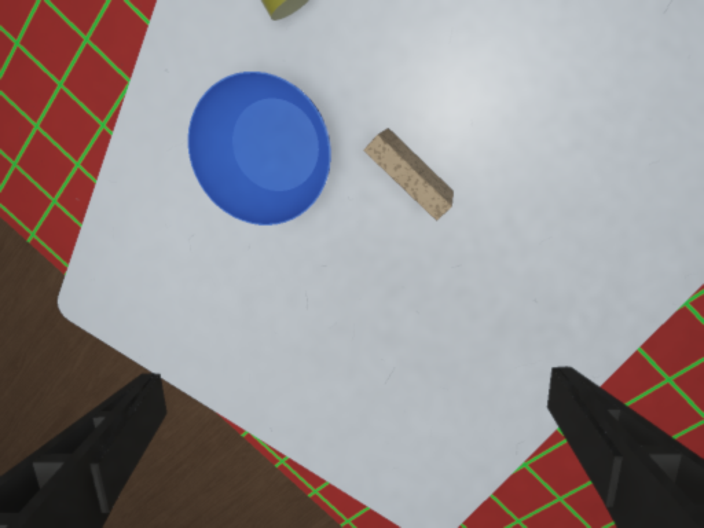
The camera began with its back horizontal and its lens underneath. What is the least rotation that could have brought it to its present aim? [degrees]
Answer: 24
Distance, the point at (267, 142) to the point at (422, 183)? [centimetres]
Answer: 12
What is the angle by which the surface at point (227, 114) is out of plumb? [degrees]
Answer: 34
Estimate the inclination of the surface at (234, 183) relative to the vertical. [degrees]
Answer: 33
